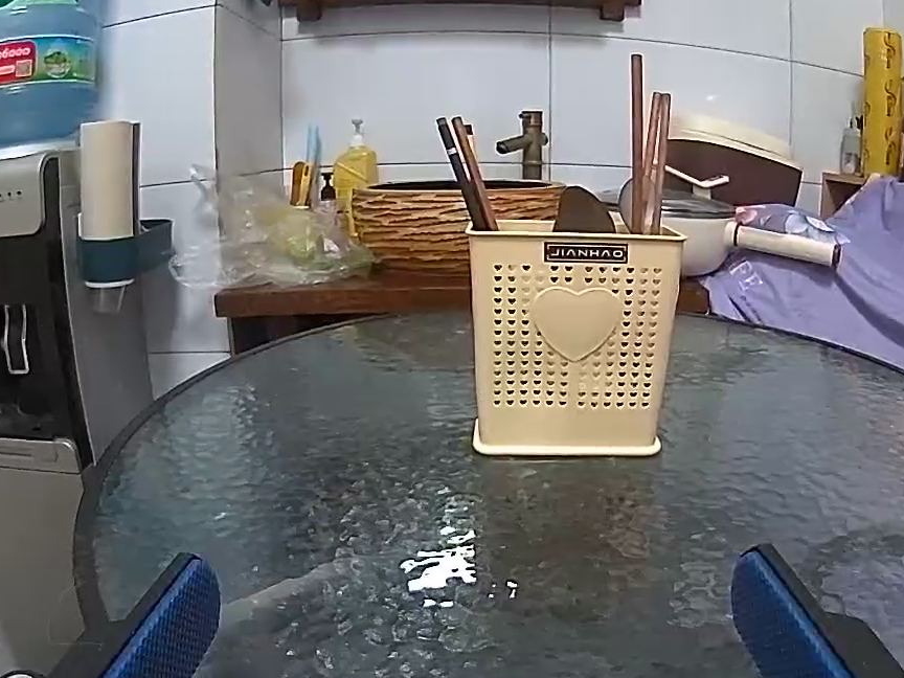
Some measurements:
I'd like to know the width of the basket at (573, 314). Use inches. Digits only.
5.1
